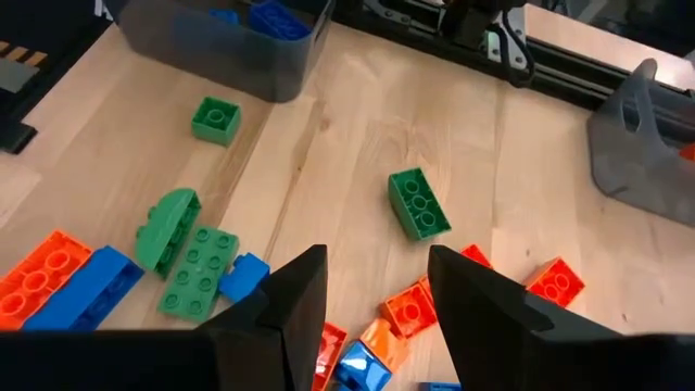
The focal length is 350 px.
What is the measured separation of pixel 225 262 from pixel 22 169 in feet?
0.583

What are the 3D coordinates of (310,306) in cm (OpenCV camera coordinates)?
(-0.8, 2.3, 7.4)

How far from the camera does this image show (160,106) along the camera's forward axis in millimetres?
319

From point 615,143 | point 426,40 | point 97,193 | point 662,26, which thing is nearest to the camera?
point 97,193

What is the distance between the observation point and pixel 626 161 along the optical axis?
35.3cm

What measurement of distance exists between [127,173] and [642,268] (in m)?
0.487

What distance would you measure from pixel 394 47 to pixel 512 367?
0.417 m

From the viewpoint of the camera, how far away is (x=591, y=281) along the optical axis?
329mm

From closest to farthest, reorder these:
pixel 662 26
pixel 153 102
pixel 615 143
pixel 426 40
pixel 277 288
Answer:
pixel 277 288 < pixel 153 102 < pixel 615 143 < pixel 426 40 < pixel 662 26

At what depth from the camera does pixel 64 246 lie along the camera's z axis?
0.232 metres

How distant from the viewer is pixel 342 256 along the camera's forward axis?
0.950ft

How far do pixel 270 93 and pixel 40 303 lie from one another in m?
0.236

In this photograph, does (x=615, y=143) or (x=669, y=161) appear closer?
(x=669, y=161)

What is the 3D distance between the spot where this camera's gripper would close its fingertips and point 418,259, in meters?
0.203

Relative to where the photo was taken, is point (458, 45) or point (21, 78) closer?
point (21, 78)

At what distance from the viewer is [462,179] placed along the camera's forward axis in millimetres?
351

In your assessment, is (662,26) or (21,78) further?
(662,26)

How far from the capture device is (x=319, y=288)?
85mm

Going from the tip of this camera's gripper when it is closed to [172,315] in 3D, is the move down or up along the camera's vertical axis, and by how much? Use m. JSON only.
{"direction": "down", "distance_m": 0.065}

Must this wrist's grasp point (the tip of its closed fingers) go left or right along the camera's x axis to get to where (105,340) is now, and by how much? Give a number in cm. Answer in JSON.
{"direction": "left", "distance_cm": 3.4}

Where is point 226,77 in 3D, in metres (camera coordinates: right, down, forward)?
(-0.118, -0.114, 0.336)

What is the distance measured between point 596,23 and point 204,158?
2431mm

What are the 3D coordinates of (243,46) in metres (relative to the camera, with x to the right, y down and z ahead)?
(-0.090, -0.128, 0.297)

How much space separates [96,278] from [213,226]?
0.084 metres

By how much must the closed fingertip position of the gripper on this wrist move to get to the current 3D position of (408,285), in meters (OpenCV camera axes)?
(0.039, 0.055, 0.181)

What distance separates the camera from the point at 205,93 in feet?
1.102

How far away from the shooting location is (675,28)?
1.813m
